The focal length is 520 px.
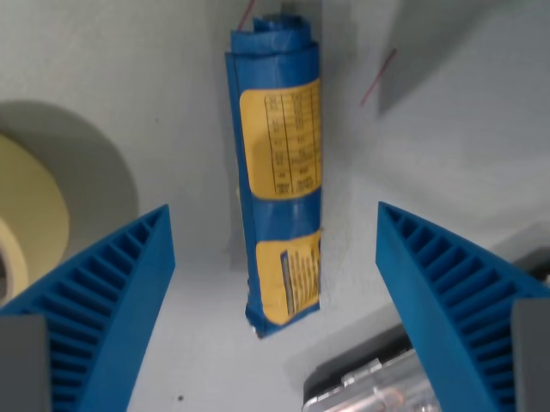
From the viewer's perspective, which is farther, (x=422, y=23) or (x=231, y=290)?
(x=231, y=290)

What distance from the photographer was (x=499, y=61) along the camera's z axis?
0.23 meters

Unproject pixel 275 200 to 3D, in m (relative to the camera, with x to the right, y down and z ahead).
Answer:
(-0.001, -0.005, 0.232)

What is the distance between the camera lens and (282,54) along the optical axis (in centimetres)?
20.3

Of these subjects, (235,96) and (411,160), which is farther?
(411,160)

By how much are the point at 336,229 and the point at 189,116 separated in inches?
3.72

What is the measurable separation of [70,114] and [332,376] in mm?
206

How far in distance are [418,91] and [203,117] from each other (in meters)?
0.10

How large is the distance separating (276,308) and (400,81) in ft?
0.41

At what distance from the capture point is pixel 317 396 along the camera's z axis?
30.5 cm

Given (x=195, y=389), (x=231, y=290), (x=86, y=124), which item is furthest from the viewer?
(x=195, y=389)

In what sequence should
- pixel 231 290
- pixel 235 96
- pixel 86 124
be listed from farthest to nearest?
pixel 231 290
pixel 86 124
pixel 235 96

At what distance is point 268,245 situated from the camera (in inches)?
9.59

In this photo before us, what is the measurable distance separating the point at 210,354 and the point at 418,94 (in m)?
0.19

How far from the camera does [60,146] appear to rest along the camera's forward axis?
254 millimetres

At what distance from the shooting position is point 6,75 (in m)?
0.24

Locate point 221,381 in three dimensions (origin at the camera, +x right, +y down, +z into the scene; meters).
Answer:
(-0.034, 0.104, 0.318)

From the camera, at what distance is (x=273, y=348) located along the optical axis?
1.006 feet

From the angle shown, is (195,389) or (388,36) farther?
(195,389)

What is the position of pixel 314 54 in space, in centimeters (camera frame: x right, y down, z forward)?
(1.5, -6.3, 20.8)

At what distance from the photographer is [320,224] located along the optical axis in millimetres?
247

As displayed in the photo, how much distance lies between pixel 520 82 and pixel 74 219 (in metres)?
0.23

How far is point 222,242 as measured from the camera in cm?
27.6
